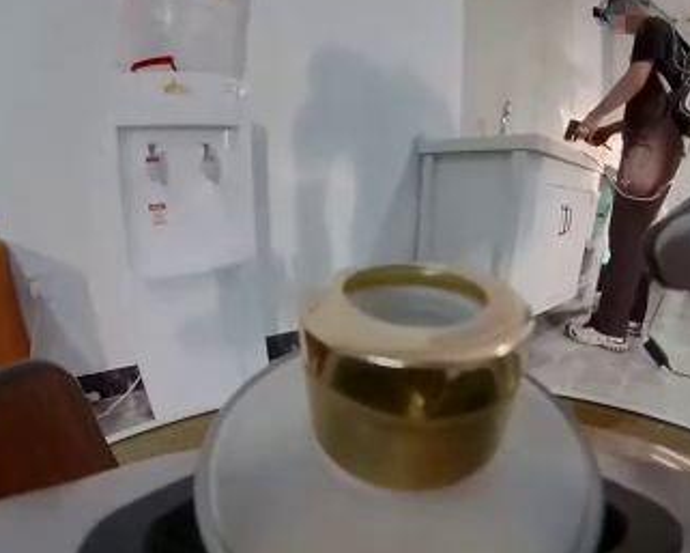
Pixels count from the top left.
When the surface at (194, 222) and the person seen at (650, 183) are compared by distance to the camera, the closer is the surface at (194, 222).
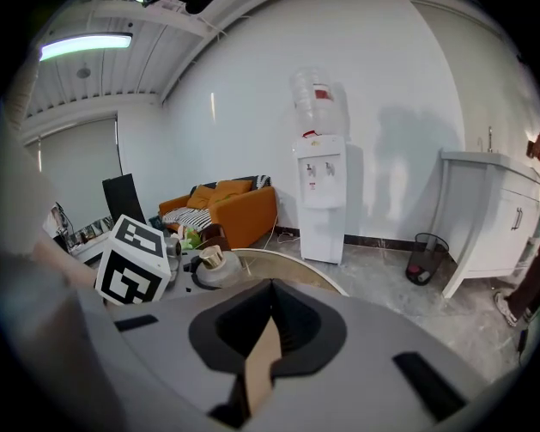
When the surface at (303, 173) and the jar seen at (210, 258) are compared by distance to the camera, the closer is the jar seen at (210, 258).
